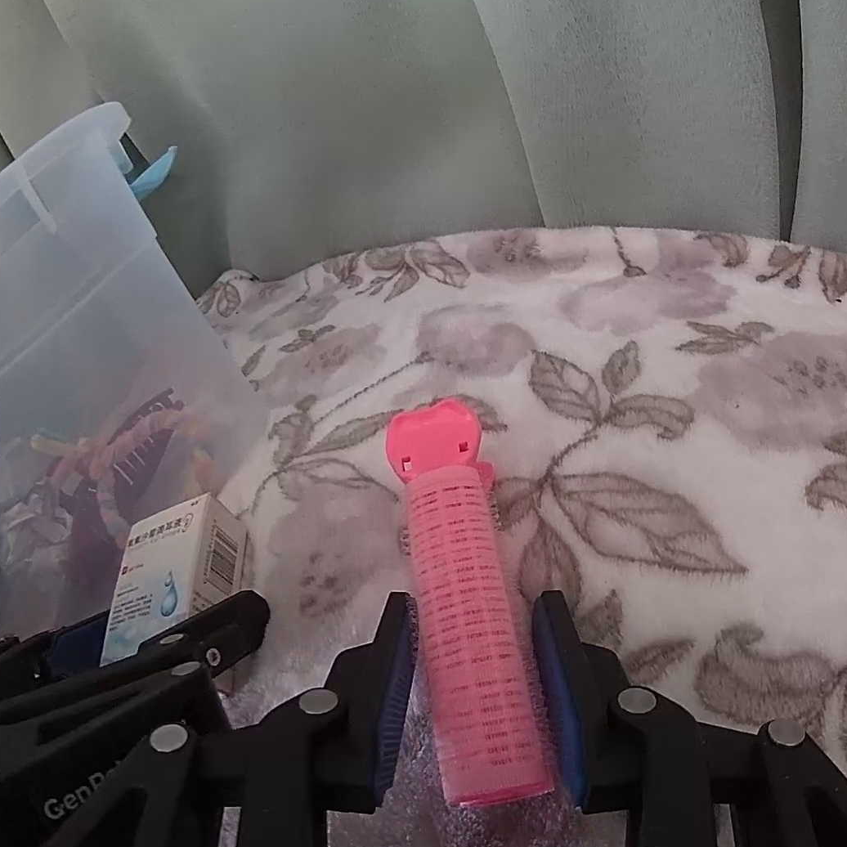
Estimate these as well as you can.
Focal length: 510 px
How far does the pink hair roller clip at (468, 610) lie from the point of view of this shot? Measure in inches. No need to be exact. 4in
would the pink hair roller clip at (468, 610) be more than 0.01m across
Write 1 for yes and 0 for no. 1
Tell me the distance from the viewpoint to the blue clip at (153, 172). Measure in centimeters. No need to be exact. 17cm
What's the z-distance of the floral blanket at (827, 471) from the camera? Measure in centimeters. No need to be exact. 12cm
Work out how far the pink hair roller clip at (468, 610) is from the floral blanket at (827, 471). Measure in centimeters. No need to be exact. 11cm
